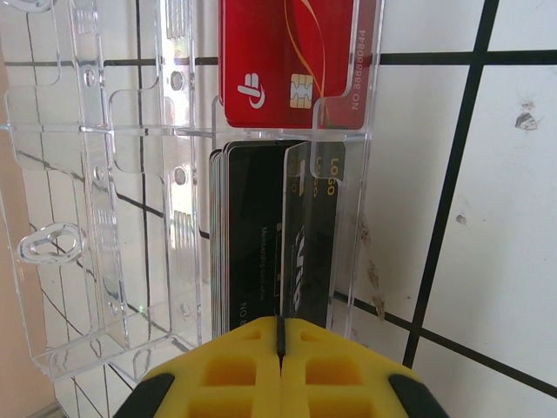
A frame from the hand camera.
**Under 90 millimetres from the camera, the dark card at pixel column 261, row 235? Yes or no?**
no

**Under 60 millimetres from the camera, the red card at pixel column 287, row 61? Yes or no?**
no

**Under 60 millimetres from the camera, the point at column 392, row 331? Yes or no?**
no

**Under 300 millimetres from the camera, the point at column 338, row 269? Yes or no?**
yes

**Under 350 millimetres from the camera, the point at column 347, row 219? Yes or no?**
yes

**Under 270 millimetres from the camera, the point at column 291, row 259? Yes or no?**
yes

